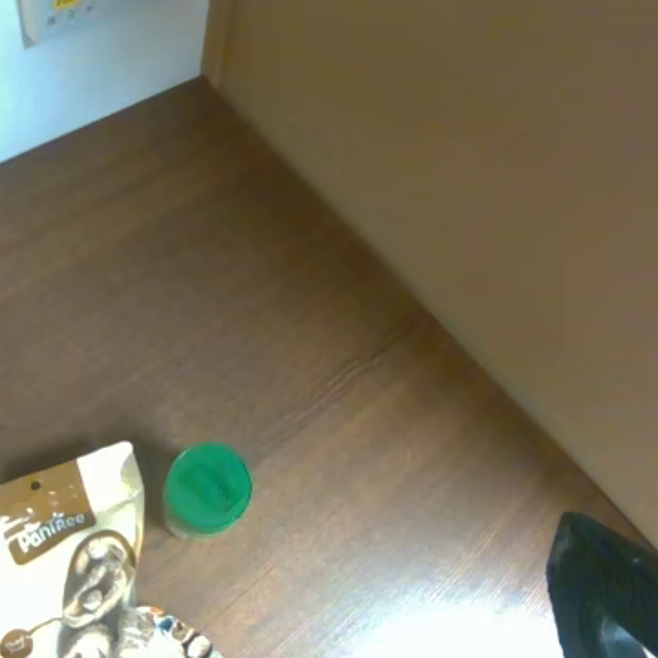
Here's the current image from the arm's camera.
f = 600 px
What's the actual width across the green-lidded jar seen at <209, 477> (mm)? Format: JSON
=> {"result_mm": 65}
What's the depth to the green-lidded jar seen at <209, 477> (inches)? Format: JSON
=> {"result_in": 17.8}
